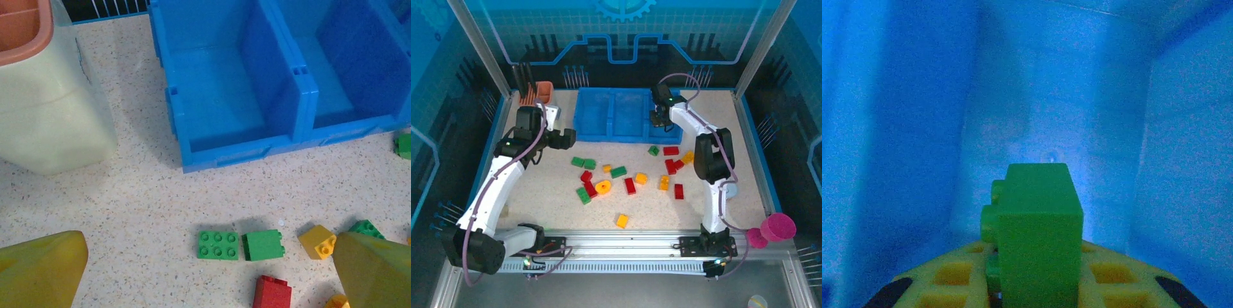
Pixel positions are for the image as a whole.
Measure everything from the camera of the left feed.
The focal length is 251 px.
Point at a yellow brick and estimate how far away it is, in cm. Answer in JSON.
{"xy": [317, 242], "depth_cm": 30.0}
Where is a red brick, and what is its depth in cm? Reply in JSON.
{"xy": [272, 292], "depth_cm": 27.1}
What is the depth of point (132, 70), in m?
0.41
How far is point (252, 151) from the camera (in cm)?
31.2
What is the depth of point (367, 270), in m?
0.07
